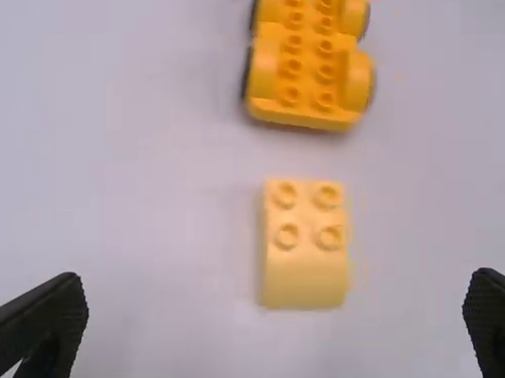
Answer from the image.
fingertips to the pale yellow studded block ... 0.049 metres
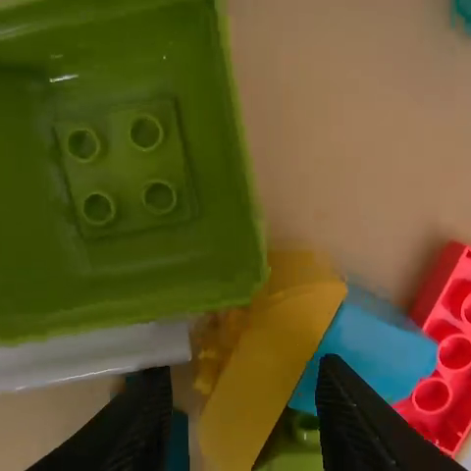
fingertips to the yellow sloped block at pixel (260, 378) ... 0.007 metres
